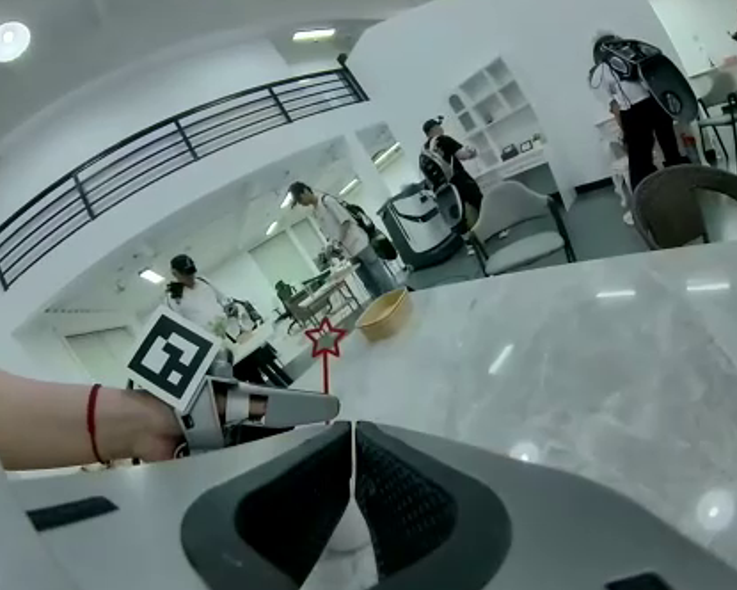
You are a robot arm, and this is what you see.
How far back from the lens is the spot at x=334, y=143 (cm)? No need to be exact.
378 cm
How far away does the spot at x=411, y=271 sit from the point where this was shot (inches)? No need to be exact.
145 in
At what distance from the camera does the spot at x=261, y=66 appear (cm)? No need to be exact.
324 cm
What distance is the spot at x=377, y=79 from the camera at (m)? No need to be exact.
3.56 m
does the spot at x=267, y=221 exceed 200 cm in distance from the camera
Yes
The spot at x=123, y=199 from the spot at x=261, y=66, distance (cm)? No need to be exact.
289 cm
